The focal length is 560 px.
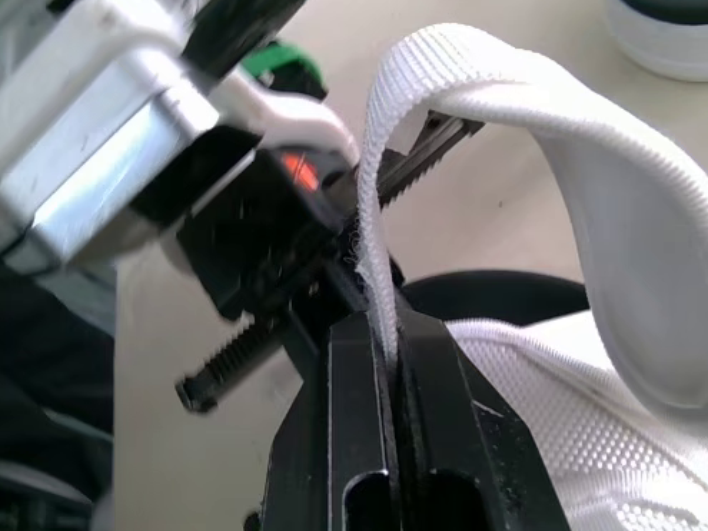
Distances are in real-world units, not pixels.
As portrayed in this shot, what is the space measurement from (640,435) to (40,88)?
0.121 m

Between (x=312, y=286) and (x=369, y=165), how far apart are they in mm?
75

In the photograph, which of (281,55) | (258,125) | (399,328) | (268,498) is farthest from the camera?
(281,55)

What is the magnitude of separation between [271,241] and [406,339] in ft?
0.236

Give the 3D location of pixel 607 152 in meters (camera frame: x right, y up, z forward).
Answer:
(0.032, 0.014, 0.072)

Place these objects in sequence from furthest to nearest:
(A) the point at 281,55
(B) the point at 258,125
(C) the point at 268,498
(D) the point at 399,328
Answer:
(A) the point at 281,55 → (B) the point at 258,125 → (D) the point at 399,328 → (C) the point at 268,498

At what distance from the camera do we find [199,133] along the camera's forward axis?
0.311ft

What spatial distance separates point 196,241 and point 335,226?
1.47 inches

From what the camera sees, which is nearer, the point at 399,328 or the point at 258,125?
the point at 399,328

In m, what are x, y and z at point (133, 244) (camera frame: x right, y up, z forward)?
(-0.051, 0.005, 0.130)

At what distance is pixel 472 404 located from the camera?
68 mm

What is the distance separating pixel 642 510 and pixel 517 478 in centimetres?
4.8

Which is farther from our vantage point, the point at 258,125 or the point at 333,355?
the point at 258,125

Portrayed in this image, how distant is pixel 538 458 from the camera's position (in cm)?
6.3

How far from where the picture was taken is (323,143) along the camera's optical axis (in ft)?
0.536

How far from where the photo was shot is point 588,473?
9.8 centimetres

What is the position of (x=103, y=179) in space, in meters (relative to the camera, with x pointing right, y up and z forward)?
(-0.043, 0.015, 0.096)

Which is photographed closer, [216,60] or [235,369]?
[216,60]

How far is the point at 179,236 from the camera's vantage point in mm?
149

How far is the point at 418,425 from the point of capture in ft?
0.213

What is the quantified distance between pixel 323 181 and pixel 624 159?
101 mm

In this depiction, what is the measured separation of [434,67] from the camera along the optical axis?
0.068m

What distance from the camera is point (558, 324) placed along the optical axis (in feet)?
0.393
